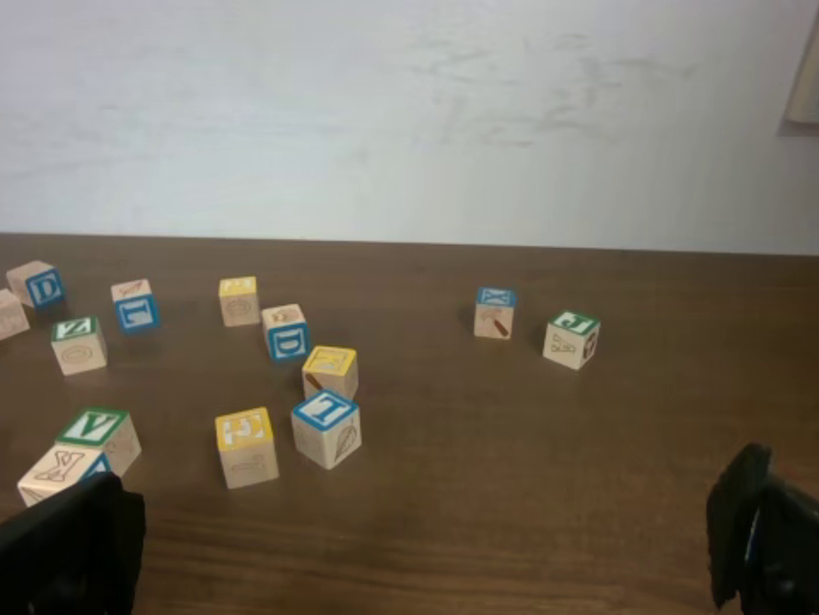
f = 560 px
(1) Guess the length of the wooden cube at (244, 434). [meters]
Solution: 0.043 m
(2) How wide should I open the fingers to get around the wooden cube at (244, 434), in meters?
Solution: 0.030 m
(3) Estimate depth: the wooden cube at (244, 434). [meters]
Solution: 0.320 m
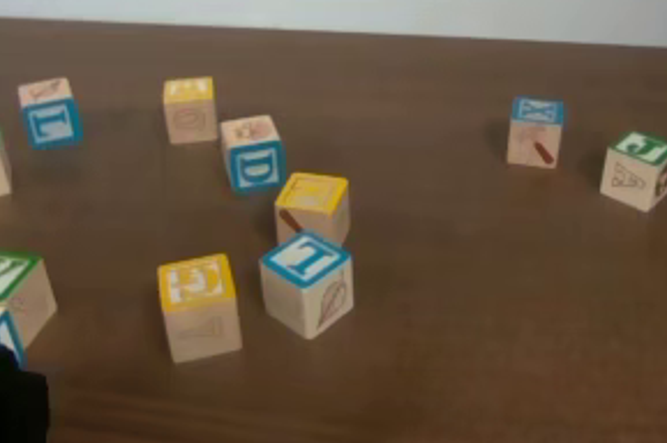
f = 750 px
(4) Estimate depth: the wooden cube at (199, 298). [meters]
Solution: 0.317 m
